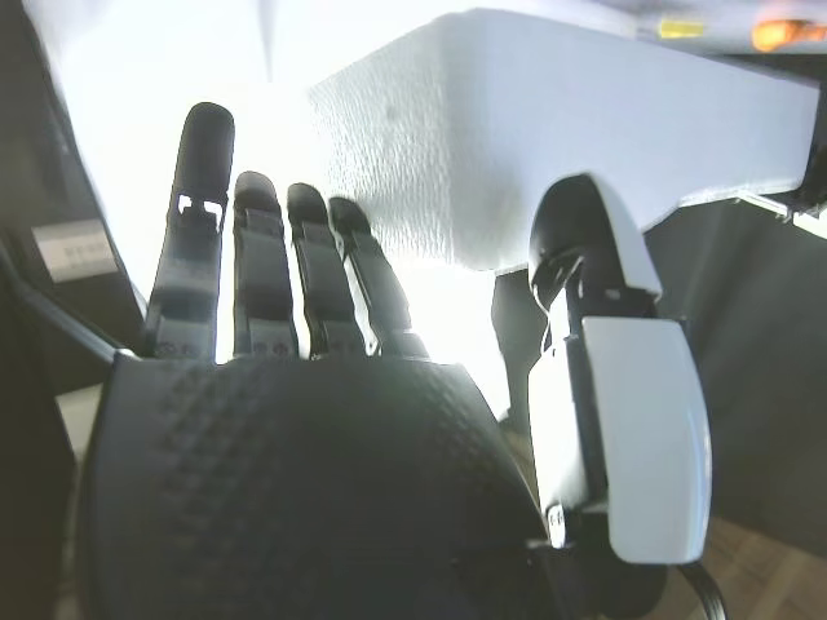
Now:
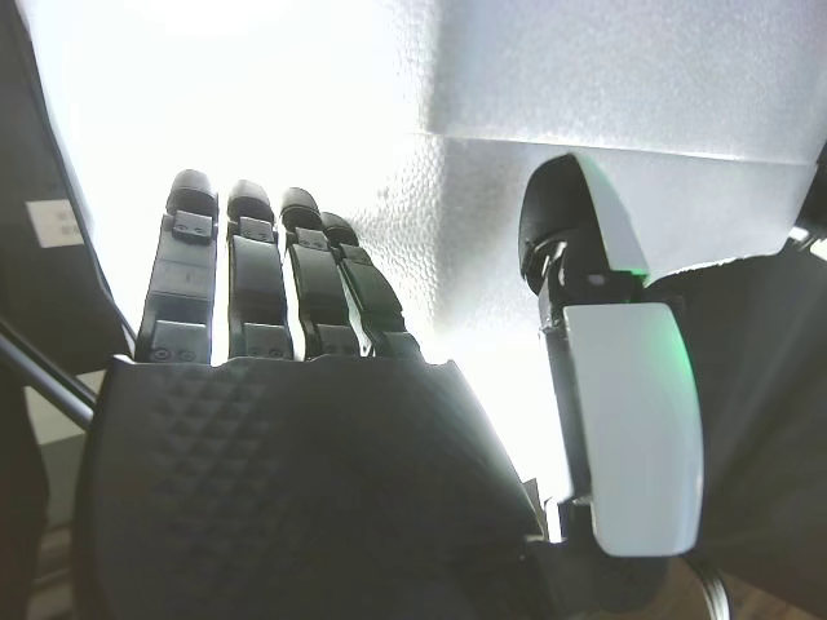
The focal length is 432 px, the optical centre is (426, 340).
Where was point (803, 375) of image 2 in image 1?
[707, 309]
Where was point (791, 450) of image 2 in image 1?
[709, 377]
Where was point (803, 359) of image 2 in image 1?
[705, 296]
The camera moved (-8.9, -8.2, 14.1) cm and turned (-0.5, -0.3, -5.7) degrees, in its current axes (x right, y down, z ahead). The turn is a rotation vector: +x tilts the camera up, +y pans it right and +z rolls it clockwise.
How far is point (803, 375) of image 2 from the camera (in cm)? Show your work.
Same point in image 1: (707, 309)
Lens distortion: too large to triangulate
Depth ≈ 81.2 cm
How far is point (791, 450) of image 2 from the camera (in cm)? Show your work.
Same point in image 1: (709, 377)
Lens distortion: too large to triangulate
Depth ≈ 85.9 cm
